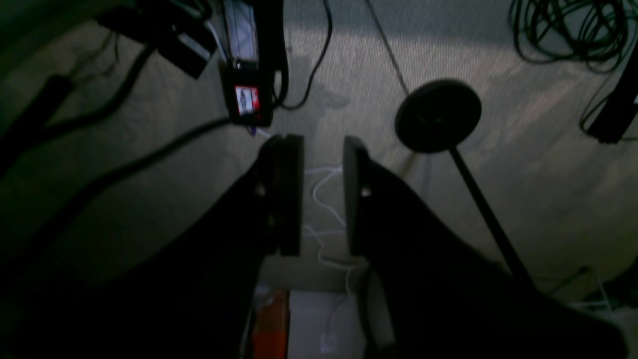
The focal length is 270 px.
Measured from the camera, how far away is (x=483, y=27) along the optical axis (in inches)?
19.67

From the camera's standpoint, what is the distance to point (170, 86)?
0.553 meters

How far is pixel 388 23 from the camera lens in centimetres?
49.3

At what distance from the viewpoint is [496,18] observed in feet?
1.615

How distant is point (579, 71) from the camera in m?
0.562

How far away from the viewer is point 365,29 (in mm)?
495

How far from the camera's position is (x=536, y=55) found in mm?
535

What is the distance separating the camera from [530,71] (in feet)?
1.826

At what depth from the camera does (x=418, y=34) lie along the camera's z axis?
50.5 centimetres
